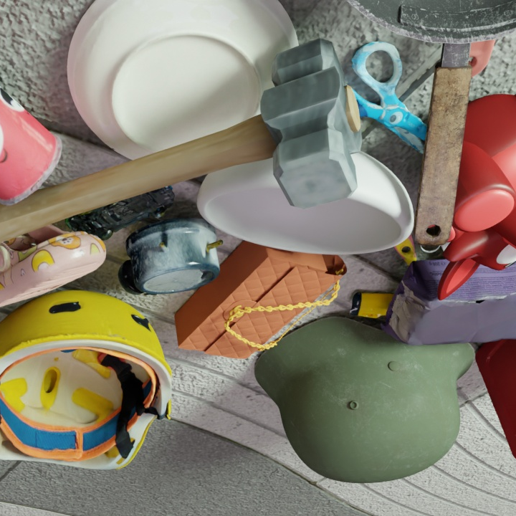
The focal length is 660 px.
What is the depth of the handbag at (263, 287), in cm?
71.2
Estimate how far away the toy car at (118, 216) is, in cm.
59.9
